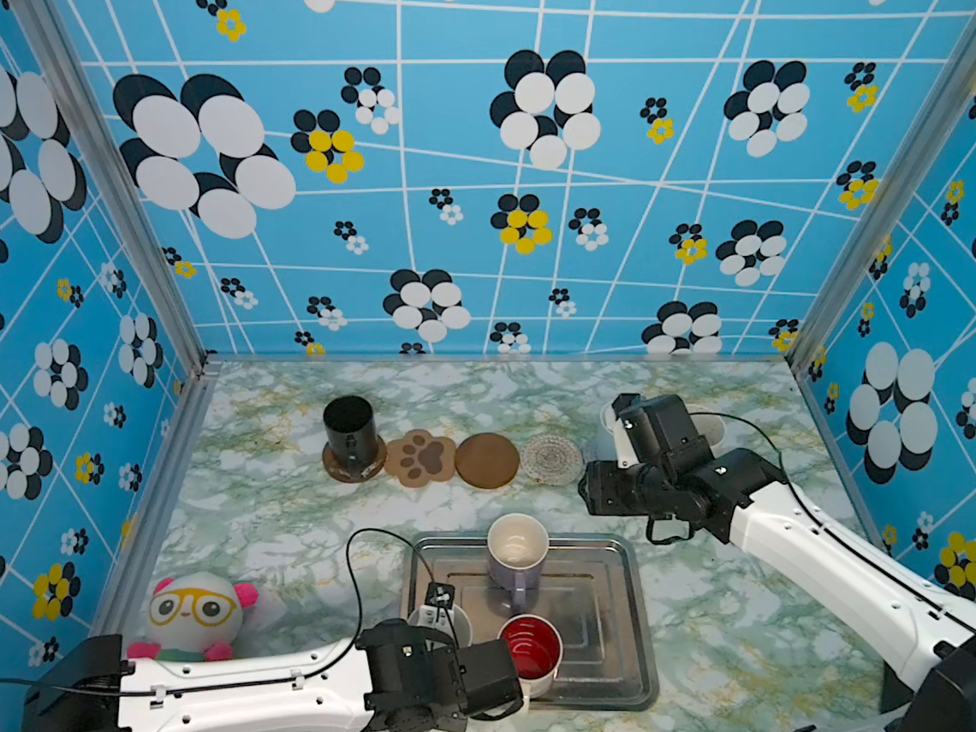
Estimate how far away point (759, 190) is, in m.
0.995
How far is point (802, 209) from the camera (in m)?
1.020
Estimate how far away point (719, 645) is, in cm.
88.1
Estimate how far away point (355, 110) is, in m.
0.908
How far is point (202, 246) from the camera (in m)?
1.075
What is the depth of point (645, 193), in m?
1.012
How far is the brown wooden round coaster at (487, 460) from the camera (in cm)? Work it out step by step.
True span ≈ 10.9 cm
Edges: (455, 460), (519, 460)
Apparent span = 519 - 455 = 64 px
Focal length ≈ 630 px
Depth = focal length × true span / apparent span = 630 × 10.9 / 64 = 107.3 cm
